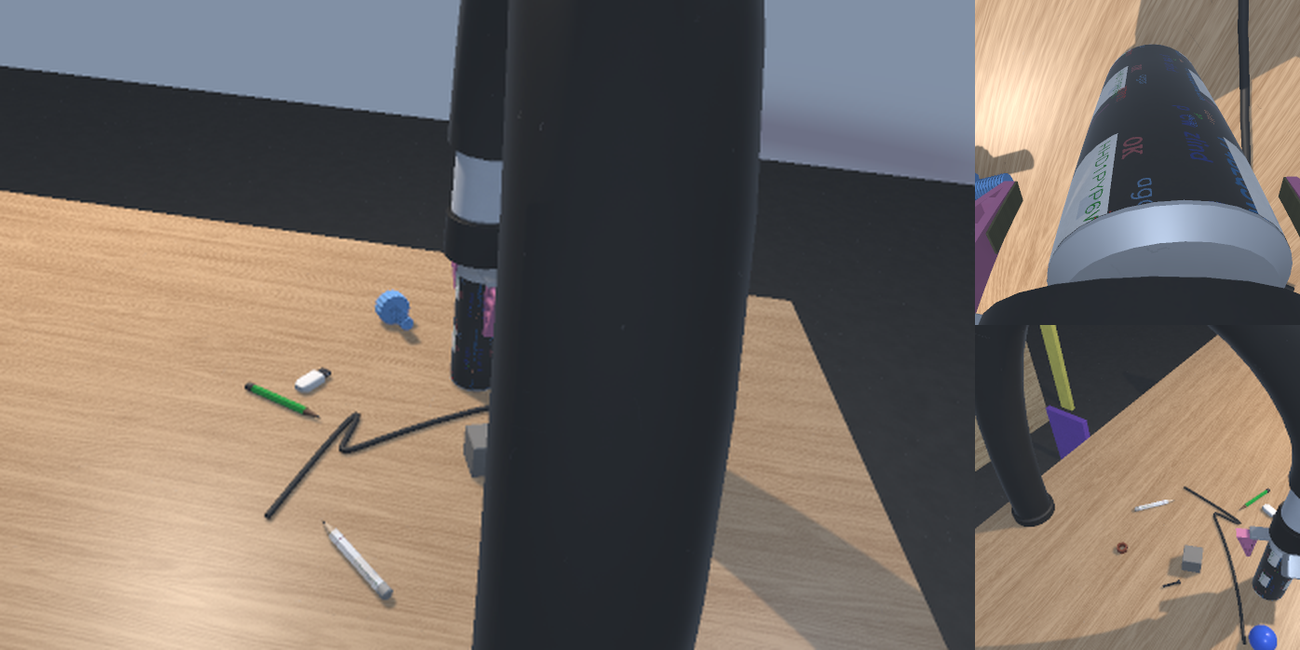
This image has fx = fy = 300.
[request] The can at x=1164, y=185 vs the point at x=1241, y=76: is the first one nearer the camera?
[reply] yes
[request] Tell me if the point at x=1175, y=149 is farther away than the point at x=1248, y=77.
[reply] no
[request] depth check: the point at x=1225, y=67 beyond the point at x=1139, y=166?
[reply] yes
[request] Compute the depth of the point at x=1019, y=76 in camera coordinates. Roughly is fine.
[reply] 6 inches
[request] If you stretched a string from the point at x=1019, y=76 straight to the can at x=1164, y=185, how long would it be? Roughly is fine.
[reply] 6 inches
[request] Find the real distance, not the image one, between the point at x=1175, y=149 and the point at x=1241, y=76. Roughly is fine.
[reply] 5 inches
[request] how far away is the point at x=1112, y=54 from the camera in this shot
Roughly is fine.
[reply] 6 inches
